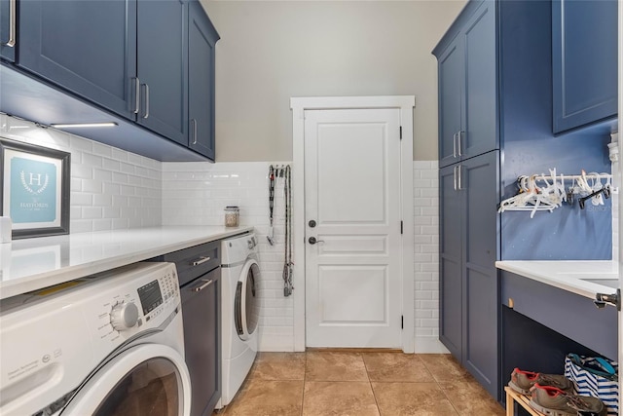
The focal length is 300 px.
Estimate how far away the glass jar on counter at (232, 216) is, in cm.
231.1
